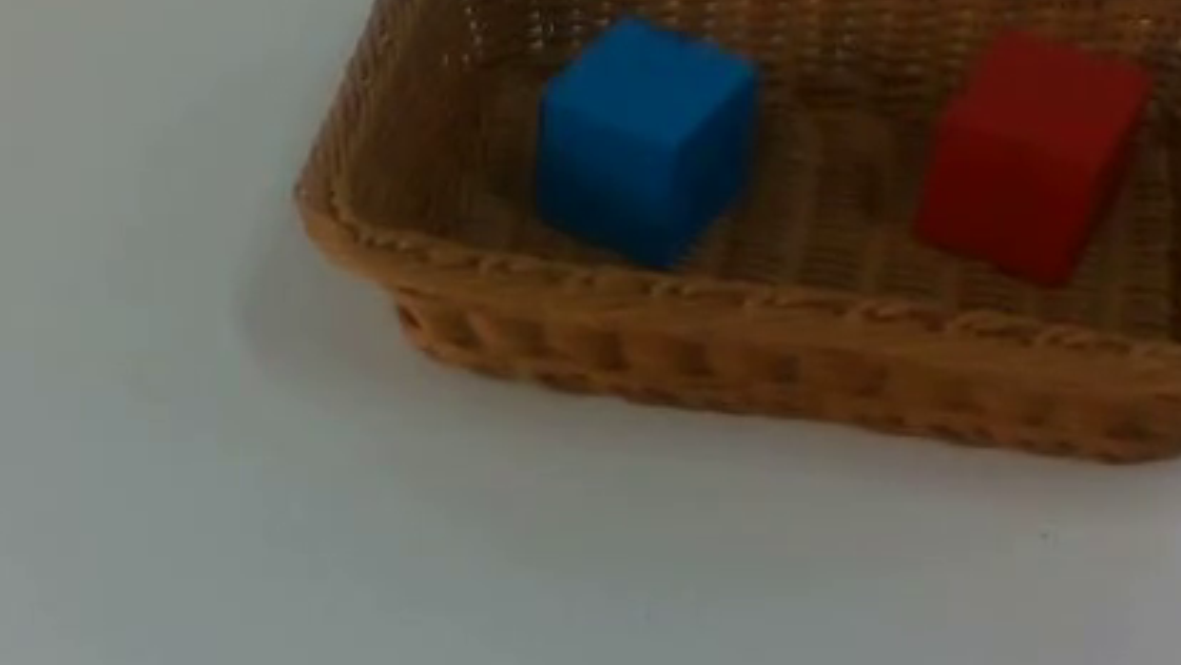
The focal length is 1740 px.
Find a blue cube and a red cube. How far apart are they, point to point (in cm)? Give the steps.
Blue cube: pixel (648, 115), depth ≈ 52.9 cm
Red cube: pixel (1028, 158), depth ≈ 51.6 cm
Difference across the image ≈ 11.0 cm
Depth difference = 52.9 − 51.6 = 1.3 cm
Total distance = √(difference across the image² + depth difference²) = √(11.0² + 1.3²) = 11.1 cm
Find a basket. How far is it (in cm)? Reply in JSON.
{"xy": [805, 309], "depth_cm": 46.9}
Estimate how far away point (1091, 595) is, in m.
0.484
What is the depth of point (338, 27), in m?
0.678
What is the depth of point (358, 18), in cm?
68.1
